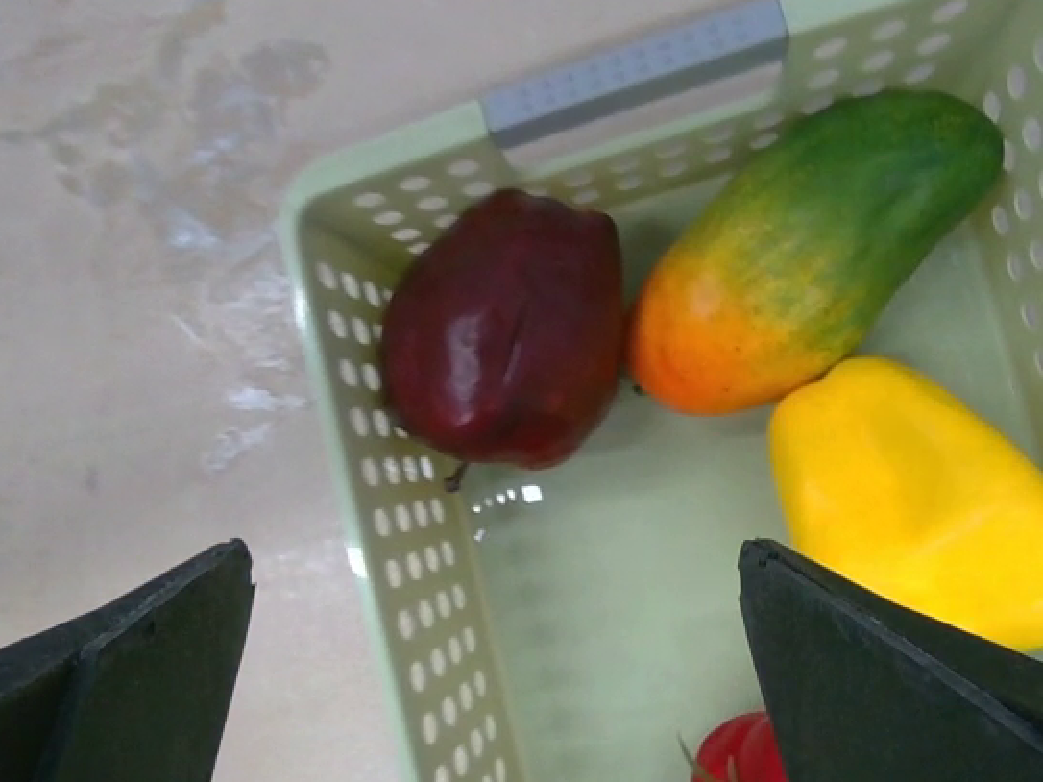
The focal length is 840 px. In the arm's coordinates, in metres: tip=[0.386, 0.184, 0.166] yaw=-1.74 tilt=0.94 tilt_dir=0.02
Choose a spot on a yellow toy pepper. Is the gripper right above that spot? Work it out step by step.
Yellow toy pepper: pixel (928, 512)
Spot straight below the gripper: (602, 547)
Error right in the picture ≈ 0.092 m
Error up in the picture ≈ 0.012 m
Picture right, in the arm's axes = (cos(yaw), sin(yaw)) = (cos(-1.74), sin(-1.74)) = (-0.168, -0.986)
Picture up, in the arm's axes = (-sin(yaw), cos(yaw)) = (0.986, -0.168)
Move = error right × picture right + error up × picture up = 0.092 × (-0.168, -0.986) + 0.012 × (0.986, -0.168) = (-0.004, -0.093) m
New position = tip + move = (0.386, 0.184) + (-0.004, -0.093) = (0.382, 0.091) m
Distance to move = √((-0.004)² + (-0.093)²) = 0.093 m
Lined up (within 0.02 m)? 0.093 ≥ 0.02, so no
